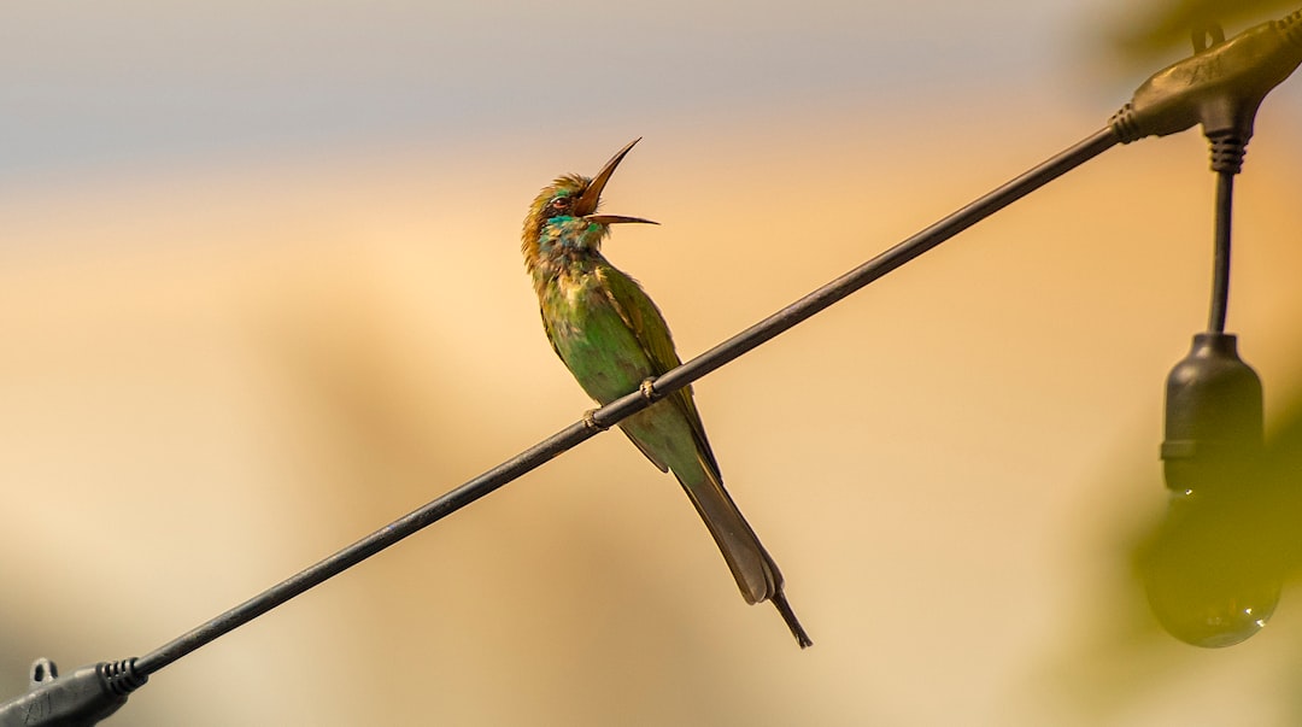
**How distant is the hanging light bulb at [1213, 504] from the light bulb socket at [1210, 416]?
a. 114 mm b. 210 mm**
b

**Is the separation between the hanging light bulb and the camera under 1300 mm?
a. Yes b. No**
a

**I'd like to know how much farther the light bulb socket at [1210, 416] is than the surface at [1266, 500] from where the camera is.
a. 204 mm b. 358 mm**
a

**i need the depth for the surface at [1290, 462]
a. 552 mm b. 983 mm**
a

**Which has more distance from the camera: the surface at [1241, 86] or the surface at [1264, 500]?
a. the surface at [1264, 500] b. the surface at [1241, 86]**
b

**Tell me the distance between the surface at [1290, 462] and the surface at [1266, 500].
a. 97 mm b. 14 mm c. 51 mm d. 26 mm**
b

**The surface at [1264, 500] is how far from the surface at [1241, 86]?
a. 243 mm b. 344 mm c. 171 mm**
b

